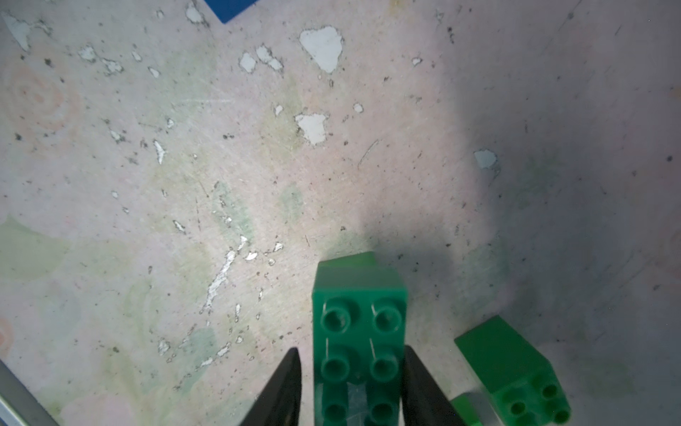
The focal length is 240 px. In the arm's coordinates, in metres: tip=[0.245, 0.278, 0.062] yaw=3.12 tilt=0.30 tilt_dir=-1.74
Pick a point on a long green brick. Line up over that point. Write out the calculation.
Long green brick: at (359, 324)
Spot straight below the gripper: (345, 356)
Error right in the image ≈ 0.005 m
Error up in the image ≈ 0.020 m
Image right, in the arm's axes = (cos(yaw), sin(yaw)) = (cos(3.12), sin(3.12)) = (-1.000, 0.022)
Image up, in the arm's axes = (-sin(yaw), cos(yaw)) = (-0.022, -1.000)
Move = error right · image right + error up · image up = 0.005 · (-1.000, 0.022) + 0.020 · (-0.022, -1.000) = (-0.005, -0.020) m
New position = tip + move = (0.245, 0.278) + (-0.005, -0.020) = (0.240, 0.258) m
Distance to move = √((-0.005)² + (-0.020)²) = 0.021 m
Lined up to begin with (within 0.02 m)? 0.021 ≥ 0.02, so no
